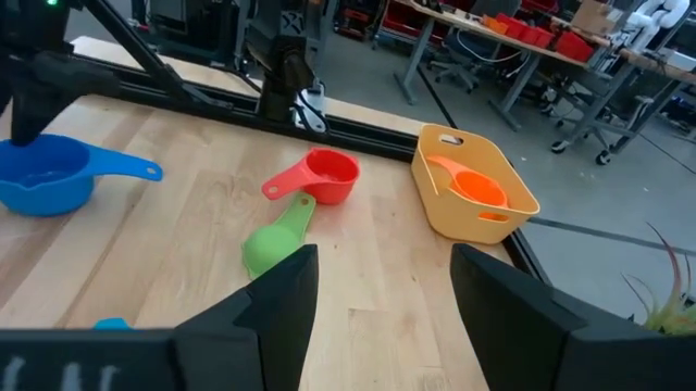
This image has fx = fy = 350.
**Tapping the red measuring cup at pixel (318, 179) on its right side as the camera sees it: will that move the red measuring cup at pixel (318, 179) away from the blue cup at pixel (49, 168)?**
no

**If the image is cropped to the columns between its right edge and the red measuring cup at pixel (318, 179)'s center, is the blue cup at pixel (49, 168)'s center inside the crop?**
no

